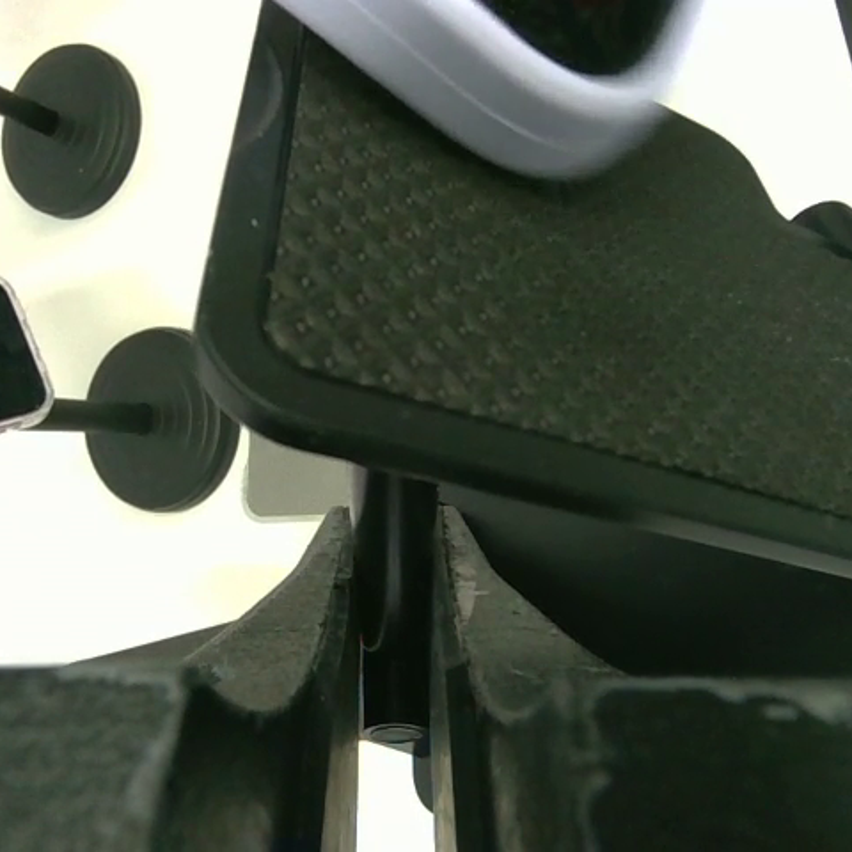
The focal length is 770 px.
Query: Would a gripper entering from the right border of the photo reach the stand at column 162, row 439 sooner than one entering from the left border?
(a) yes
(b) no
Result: (b)
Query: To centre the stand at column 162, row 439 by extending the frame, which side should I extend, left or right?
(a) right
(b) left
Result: (b)
